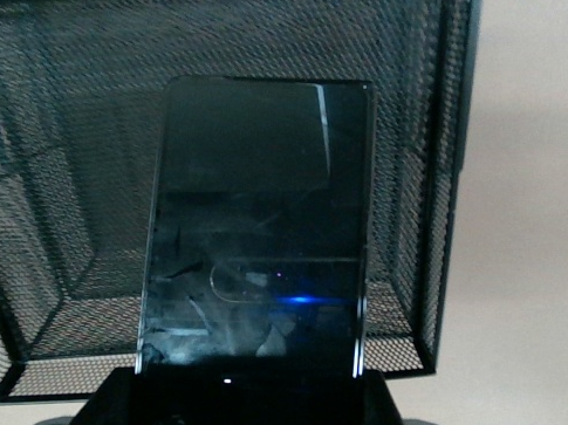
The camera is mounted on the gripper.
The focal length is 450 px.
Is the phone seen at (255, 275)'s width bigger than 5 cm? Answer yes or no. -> Yes
